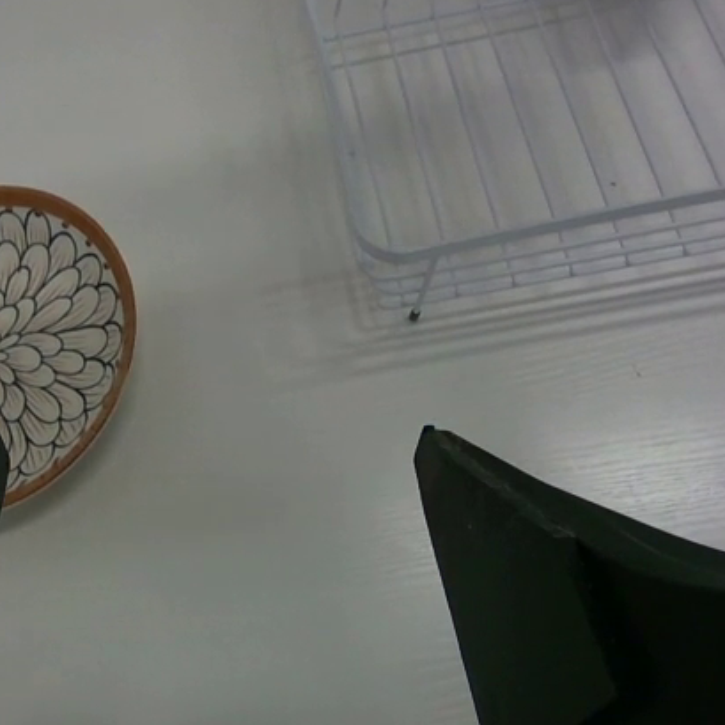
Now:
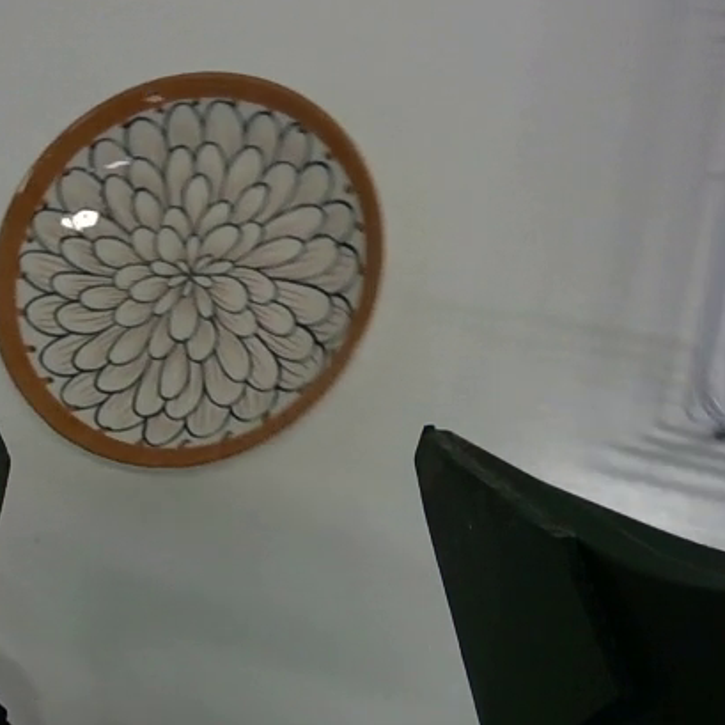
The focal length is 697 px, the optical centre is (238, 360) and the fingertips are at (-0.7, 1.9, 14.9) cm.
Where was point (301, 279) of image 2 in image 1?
[78, 325]
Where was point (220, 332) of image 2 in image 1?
[26, 390]
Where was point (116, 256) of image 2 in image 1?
out of view
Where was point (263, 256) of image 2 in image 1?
[42, 319]
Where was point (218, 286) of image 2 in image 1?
[13, 355]
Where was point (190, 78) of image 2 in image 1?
out of view
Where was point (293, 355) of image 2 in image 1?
[90, 382]
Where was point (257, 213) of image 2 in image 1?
[26, 290]
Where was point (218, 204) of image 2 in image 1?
out of view
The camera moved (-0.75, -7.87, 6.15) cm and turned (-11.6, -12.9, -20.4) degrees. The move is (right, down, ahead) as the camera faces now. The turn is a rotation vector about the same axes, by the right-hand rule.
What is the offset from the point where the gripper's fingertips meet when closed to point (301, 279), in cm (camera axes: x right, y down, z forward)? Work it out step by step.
Same point in image 1: (78, 325)
Lens distortion: small
Without the rotation = (78, 325) rotated by (11.6, 12.9, 20.4) degrees = (280, 158)
Disparity in y = 158 − 279 = -121 px
Pixels from centre = 158 − 360 = -202 px
Depth = (focal length × move down − pixels from centre × move ahead) / disparity = (697 × (-7.87) − (-202) × 6.15) / (-121) = (-5485.39 − (-1242.3)) / (-121) = -4243.09 / (-121) = 35.1 cm
Right of the camera = (x − centre x) × depth / focal length = (301 − 238) × 35.1 / 697 = 3.2 cm
Down from the camera = (y − centre y) × depth / focal length = (279 − 360) × 35.1 / 697 = -4.1 cm
From the fingertips = (right, down, depth) − fingertips = (3.2, -4.1, 35.1) − (-0.7, 1.9, 14.9) = (3.9, -6.0, 20.2) cm
Between the fingers? no
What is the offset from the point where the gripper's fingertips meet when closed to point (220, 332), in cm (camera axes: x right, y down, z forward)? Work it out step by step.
Same point in image 1: (26, 390)
Lens distortion: small
Without the rotation = (26, 390) rotated by (11.6, 12.9, 20.4) degrees = (211, 205)
Disparity in y = 205 − 332 = -127 px
Pixels from centre = 205 − 360 = -155 px
Depth = (focal length × move down − pixels from centre × move ahead) / disparity = (697 × (-7.87) − (-155) × 6.15) / (-127) = (-5485.39 − (-953.25)) / (-127) = -4532.14 / (-127) = 35.7 cm
Right of the camera = (x − centre x) × depth / focal length = (220 − 238) × 35.7 / 697 = -0.9 cm
Down from the camera = (y − centre y) × depth / focal length = (332 − 360) × 35.7 / 697 = -1.4 cm
From the fingertips = (right, down, depth) − fingertips = (-0.9, -1.4, 35.7) − (-0.7, 1.9, 14.9) = (-0.2, -3.3, 20.8) cm
Between the fingers? no
